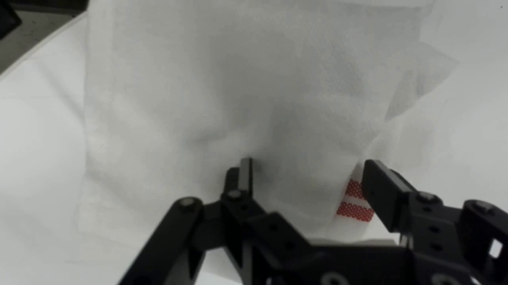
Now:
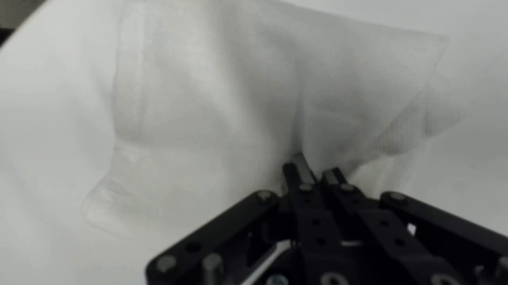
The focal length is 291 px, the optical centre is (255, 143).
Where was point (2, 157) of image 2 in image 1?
out of view
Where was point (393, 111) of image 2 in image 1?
[287, 156]
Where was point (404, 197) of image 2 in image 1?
on the gripper
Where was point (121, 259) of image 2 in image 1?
out of view
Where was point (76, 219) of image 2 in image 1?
out of view
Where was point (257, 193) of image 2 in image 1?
on the gripper
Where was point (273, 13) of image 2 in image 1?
[160, 105]
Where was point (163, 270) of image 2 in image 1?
on the gripper
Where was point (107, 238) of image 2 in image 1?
out of view
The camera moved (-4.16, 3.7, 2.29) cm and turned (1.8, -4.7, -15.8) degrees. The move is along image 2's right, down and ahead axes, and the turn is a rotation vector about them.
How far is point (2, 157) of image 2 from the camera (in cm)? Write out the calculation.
Match in image 1: out of view, so can't triangulate
Depth: about 22.2 cm
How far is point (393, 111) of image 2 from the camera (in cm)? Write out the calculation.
Match in image 1: (287, 156)
Lens distortion: small
Corrected for the turn = (287, 156) rotated by (-1.8, 4.7, 15.8) degrees = (305, 177)
Disparity in x = 305 - 393 = -88 px
Pixels from centre = 305 - 255 = 50 px
Depth = (focal length * move right - pixels from centre * move ahead) / disparity = (291 * (-4.16) - 50 * 2.29) / (-88) = (-1210.56 - 114.5) / (-88) = -1325.06 / (-88) = 15.1 cm
